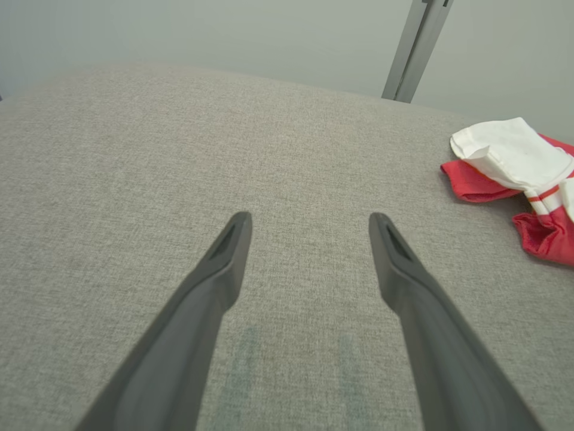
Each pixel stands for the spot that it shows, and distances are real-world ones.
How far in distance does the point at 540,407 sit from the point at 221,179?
0.754 feet

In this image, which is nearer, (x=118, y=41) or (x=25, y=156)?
(x=25, y=156)

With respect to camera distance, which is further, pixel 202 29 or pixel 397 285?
pixel 202 29

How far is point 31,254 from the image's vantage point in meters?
0.16

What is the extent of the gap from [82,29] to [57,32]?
6.2 cm

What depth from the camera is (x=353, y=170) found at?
24.1 cm

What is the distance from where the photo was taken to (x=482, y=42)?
0.57 meters

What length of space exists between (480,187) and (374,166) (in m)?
0.08

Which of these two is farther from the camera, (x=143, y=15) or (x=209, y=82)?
(x=143, y=15)

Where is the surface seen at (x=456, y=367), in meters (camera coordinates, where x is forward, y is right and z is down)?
(0.058, 0.035, 0.031)

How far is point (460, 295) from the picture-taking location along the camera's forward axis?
17.2cm

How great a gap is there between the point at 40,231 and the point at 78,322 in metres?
0.07

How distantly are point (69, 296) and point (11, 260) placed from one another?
0.04 m

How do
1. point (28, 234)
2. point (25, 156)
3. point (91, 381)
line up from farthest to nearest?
point (25, 156)
point (28, 234)
point (91, 381)

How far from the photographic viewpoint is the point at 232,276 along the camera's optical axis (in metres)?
0.08

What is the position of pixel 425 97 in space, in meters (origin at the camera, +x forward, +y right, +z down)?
(0.667, 0.330, -0.280)

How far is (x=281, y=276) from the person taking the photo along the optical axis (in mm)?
169

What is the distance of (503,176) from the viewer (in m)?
0.20

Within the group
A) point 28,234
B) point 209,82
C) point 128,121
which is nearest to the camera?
point 28,234

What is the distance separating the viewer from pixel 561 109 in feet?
2.13

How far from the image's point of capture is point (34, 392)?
12.4 cm

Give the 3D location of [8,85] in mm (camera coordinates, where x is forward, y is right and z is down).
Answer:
(714, -693, -322)
